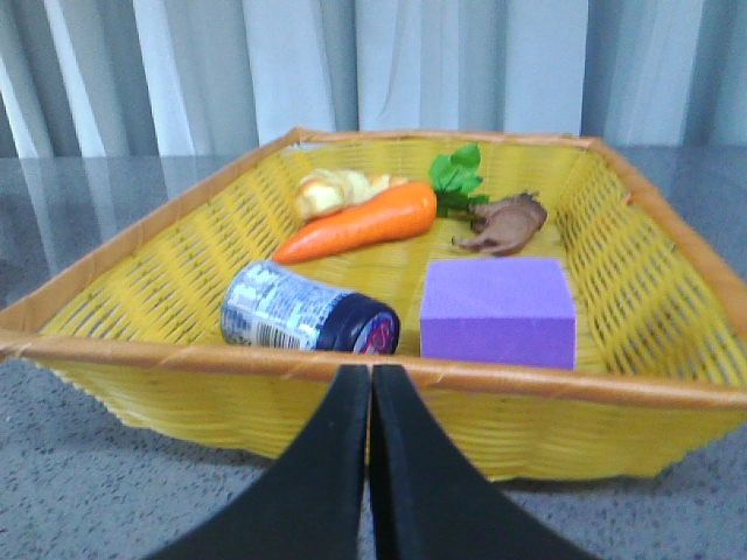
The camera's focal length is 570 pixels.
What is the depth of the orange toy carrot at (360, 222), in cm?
44.9
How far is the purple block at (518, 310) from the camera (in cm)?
22.1
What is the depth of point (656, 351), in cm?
25.9
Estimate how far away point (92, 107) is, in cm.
73.9
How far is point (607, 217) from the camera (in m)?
0.372
